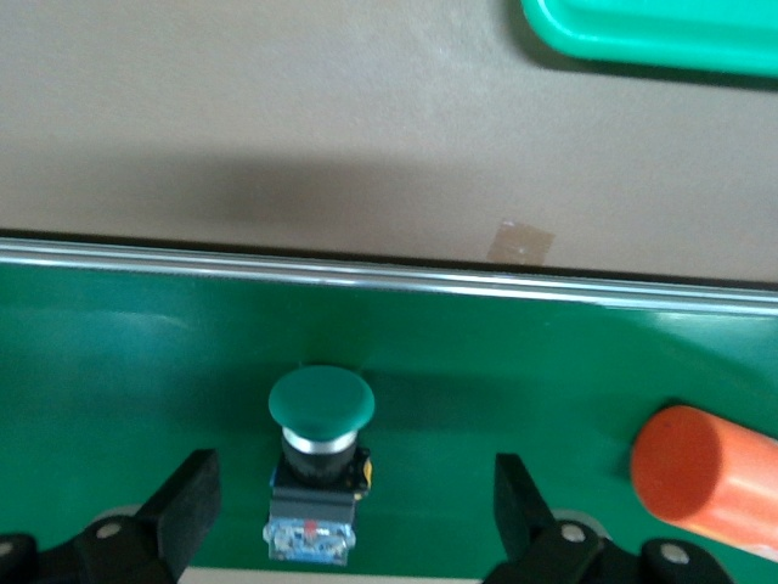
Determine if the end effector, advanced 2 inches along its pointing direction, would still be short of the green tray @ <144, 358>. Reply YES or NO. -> NO.
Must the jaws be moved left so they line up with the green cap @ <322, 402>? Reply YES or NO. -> YES.
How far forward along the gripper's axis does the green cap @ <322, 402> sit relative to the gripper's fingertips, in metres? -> The remaining forward travel before the fingers are even with the green cap @ <322, 402> is 0.01 metres.
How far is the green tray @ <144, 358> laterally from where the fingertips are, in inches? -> Compared with the fingertips, the green tray @ <144, 358> sits off to the side by 3 inches left.
